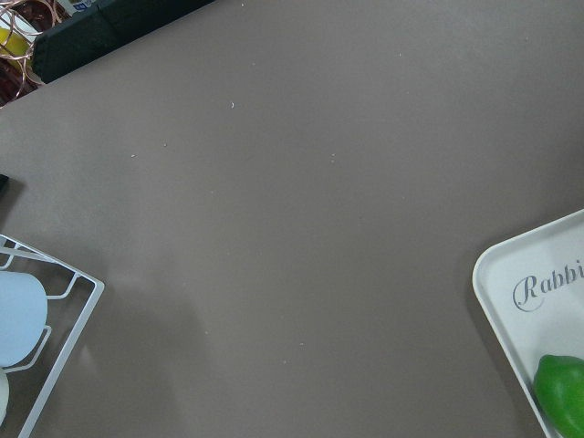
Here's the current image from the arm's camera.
3D dist pixel (213, 131) to pixel (205, 238) (centimetres) = 11.4
3D dist pixel (579, 370) to pixel (135, 371) (centimetres) = 37.1
3D dist pixel (244, 246) to pixel (176, 135) (centimetres) = 14.4
pixel (205, 238) distance to camera (centimetres) = 42.0
